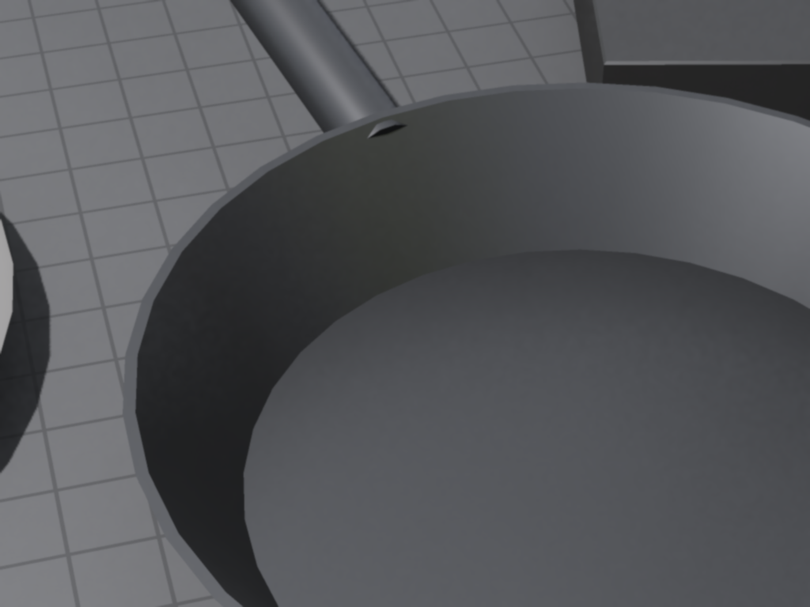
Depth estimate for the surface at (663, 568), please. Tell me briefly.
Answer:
Depth: 46.6 cm.
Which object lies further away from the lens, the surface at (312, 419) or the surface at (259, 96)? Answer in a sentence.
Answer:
The surface at (259, 96) is the farther one.
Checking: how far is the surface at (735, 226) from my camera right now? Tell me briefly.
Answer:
Depth: 55.0 cm.
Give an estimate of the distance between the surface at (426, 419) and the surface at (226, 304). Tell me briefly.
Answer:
Somewhere around 6.1 cm.
